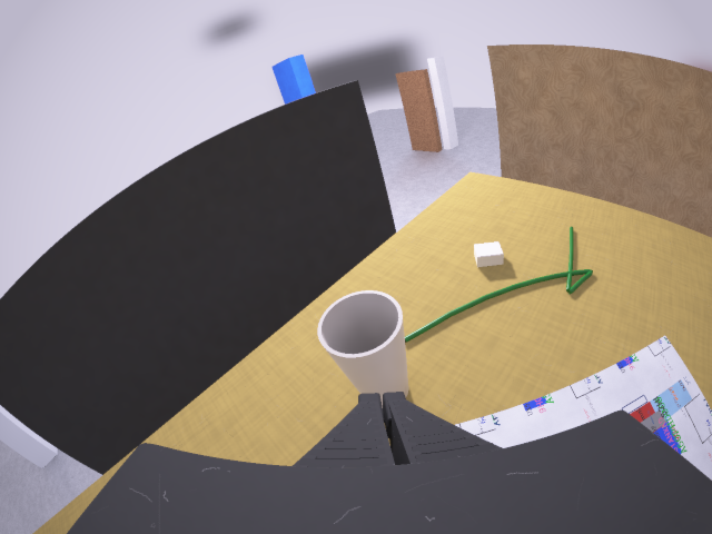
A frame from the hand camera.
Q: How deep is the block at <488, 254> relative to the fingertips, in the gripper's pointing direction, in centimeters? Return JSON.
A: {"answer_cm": 27.4}
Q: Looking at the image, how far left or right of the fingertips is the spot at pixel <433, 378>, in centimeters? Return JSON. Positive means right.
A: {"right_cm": 7.2}
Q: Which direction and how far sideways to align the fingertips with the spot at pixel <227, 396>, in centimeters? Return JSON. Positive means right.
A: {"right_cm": -16.5}
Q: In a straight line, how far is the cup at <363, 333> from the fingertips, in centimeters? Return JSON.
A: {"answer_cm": 16.5}
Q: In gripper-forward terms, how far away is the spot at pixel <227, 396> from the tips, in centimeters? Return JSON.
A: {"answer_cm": 20.6}
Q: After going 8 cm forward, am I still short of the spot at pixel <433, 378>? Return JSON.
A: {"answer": true}
